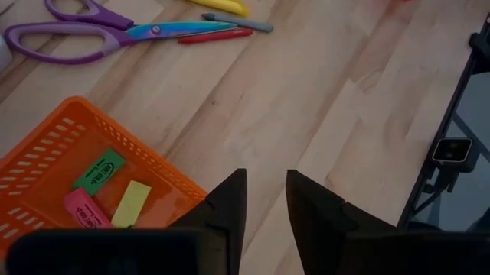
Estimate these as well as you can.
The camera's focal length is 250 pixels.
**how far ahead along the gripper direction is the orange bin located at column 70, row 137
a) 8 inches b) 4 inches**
b

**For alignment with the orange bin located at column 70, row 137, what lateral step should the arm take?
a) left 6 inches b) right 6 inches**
a

